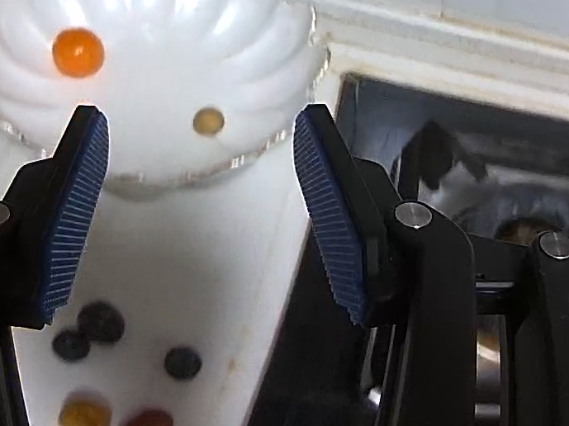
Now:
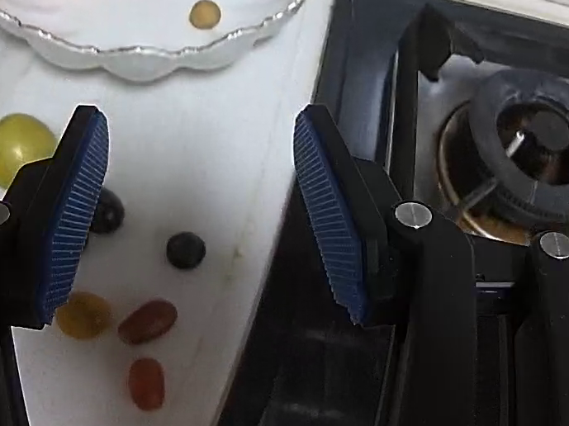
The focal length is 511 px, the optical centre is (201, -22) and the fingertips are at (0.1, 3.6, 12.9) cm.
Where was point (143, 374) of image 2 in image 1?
out of view
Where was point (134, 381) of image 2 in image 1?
out of view
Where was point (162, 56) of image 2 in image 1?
[163, 169]
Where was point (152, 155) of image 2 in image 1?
[152, 265]
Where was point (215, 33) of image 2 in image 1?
[218, 142]
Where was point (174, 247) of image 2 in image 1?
[172, 360]
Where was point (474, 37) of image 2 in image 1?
[477, 149]
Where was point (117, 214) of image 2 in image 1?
[118, 327]
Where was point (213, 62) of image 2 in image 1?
[215, 179]
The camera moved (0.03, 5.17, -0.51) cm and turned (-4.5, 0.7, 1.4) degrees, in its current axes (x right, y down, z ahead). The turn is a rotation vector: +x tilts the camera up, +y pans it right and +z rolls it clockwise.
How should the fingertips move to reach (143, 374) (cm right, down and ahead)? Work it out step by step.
In image 1: out of view, so can't triangulate
Depth by eye ≈ 18.8 cm
Right of the camera ≈ -2.8 cm
Down from the camera ≈ 18.9 cm
Offset = (right, down, depth) - fingertips = (-2.8, 18.9, 18.8) - (0.1, 3.6, 12.9) = (-2.9, 15.3, 5.9) cm
Between the fingers? no
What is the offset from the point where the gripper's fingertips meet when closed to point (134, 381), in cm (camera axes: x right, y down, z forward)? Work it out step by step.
In image 1: out of view, so can't triangulate
Depth by eye ≈ 18.6 cm
Right of the camera ≈ -3.2 cm
Down from the camera ≈ 19.3 cm
Offset = (right, down, depth) - fingertips = (-3.2, 19.3, 18.6) - (0.1, 3.6, 12.9) = (-3.3, 15.7, 5.7) cm
Between the fingers? no
